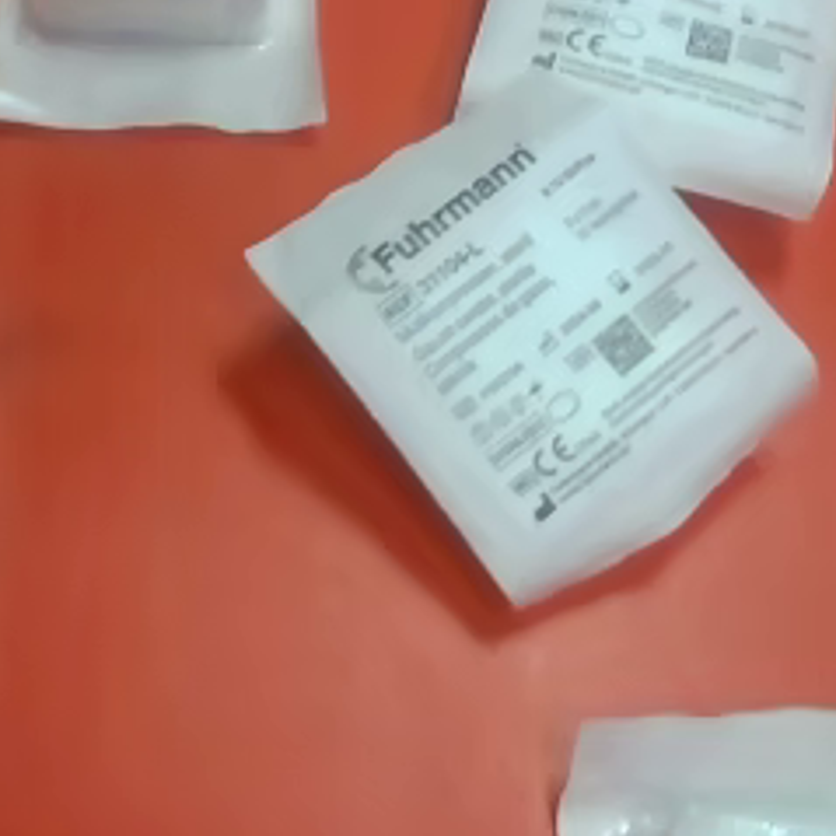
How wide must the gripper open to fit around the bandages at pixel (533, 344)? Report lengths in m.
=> roughly 0.070 m
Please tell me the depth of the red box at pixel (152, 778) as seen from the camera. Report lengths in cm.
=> roughly 37.6 cm
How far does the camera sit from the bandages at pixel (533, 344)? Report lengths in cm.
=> roughly 38.4 cm
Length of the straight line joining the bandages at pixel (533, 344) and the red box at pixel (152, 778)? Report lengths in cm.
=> roughly 10.2 cm
